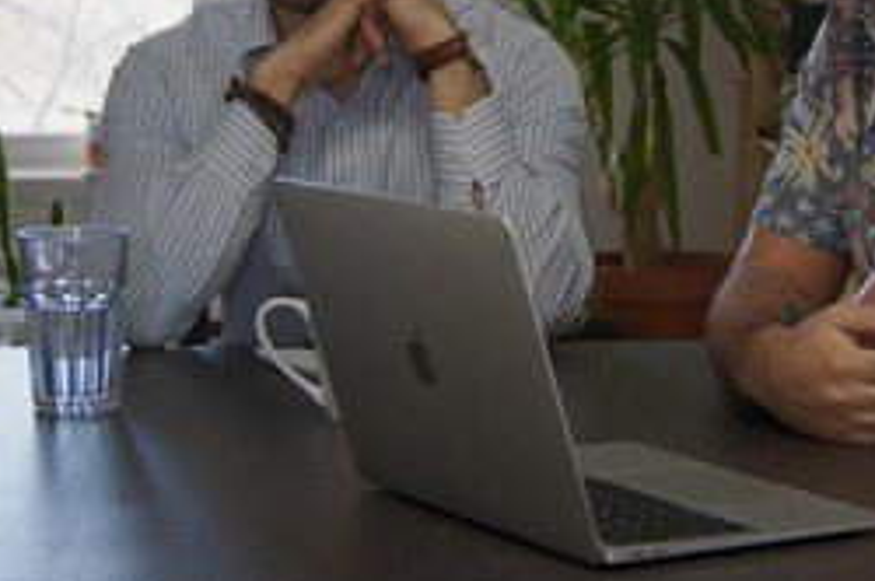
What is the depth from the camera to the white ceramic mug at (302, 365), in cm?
180.3
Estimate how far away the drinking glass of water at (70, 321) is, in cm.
175.3
